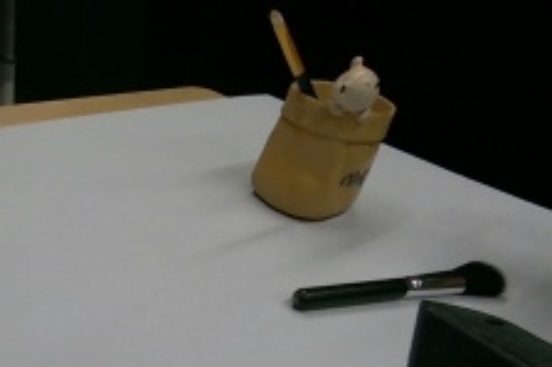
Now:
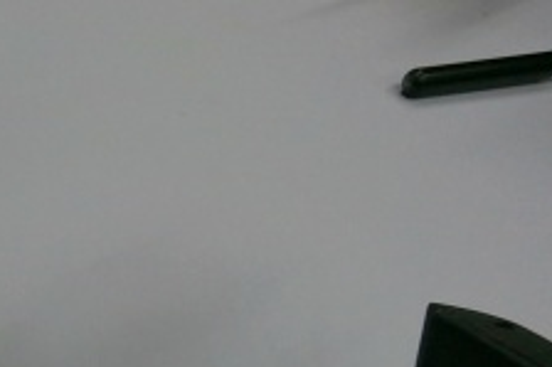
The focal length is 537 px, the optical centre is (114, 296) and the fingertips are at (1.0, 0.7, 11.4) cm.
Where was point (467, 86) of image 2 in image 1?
[343, 302]
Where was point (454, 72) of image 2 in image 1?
[330, 292]
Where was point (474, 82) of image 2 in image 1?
[347, 299]
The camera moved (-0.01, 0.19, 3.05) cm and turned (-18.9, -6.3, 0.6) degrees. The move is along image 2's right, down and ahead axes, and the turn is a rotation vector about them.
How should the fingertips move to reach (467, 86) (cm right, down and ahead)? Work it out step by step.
In image 1: (343, 302)
Lens distortion: small, but the point shifts too little to triangulate reliably
Depth: about 23.6 cm
Right of the camera: about 15.7 cm
Down from the camera: about -9.3 cm
From the fingertips = (right, down, depth) - fingertips = (15.7, -9.3, 23.6) - (1.0, 0.7, 11.4) = (14.7, -10.0, 12.2) cm
Between the fingers? no
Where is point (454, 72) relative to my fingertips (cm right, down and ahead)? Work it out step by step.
In image 1: (330, 292)
Lens distortion: small, but the point shifts too little to triangulate reliably
Depth: about 23.2 cm
Right of the camera: about 14.9 cm
Down from the camera: about -9.8 cm
From the fingertips = (right, down, depth) - fingertips = (14.9, -9.8, 23.2) - (1.0, 0.7, 11.4) = (13.9, -10.5, 11.8) cm
Between the fingers? no
